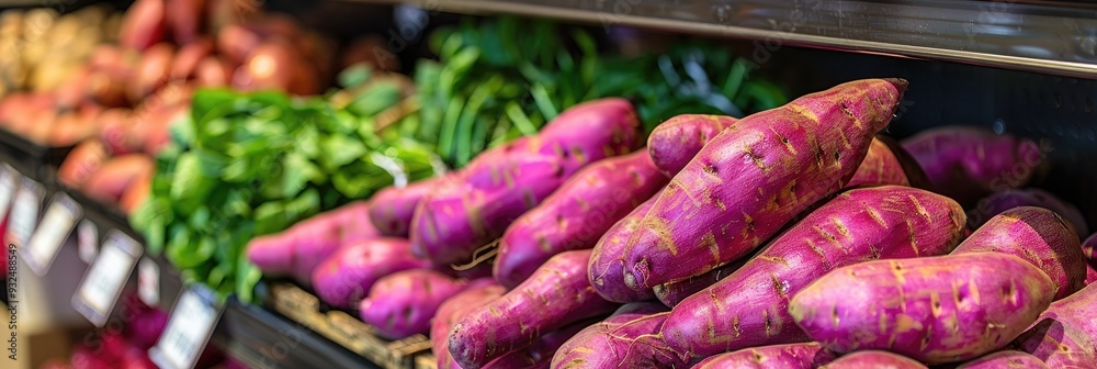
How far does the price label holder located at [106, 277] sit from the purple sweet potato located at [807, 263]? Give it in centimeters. 84.6 cm
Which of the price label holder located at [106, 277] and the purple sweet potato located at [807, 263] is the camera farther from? The price label holder
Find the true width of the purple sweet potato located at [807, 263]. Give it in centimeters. 6.1 cm
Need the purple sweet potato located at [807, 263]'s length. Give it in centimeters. 16.7 cm
